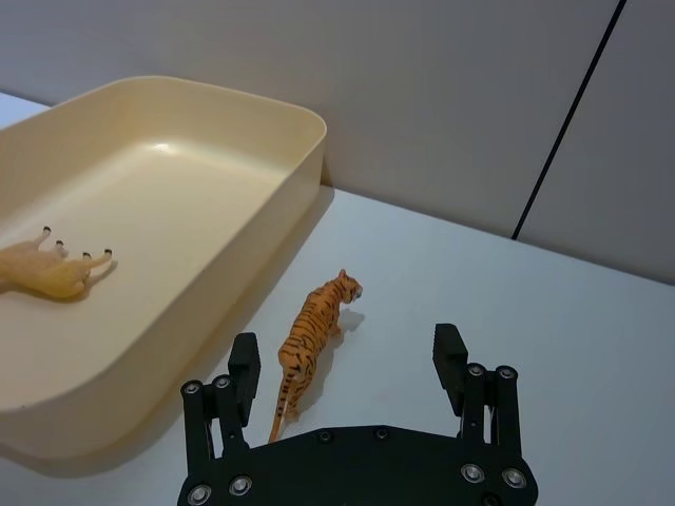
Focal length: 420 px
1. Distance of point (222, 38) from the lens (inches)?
15.7
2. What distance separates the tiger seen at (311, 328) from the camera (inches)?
10.2
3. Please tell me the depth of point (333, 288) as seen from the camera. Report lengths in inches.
11.2
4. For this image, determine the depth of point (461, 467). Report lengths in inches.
4.2
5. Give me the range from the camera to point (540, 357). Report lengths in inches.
12.5
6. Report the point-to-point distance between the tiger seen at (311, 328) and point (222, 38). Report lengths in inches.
12.0
